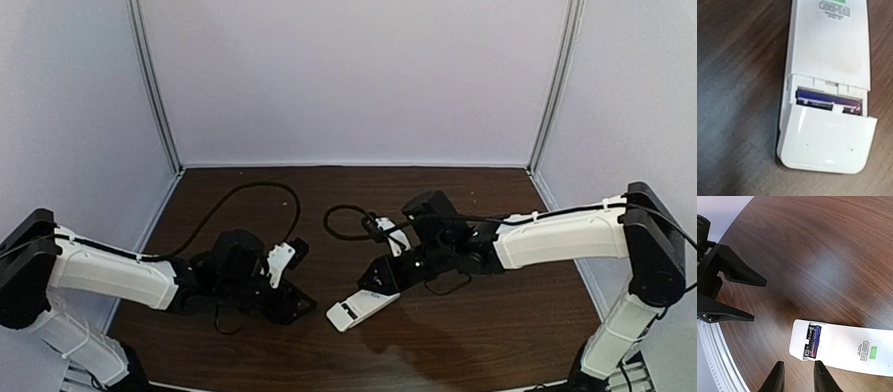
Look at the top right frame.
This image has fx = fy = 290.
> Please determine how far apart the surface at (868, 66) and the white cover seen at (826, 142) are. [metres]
0.061
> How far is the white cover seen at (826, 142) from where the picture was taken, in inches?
6.3
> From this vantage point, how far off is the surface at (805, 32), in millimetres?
177
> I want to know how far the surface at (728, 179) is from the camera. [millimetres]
154
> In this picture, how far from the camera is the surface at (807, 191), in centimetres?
16.7
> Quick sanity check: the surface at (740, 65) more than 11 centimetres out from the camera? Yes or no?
Yes.
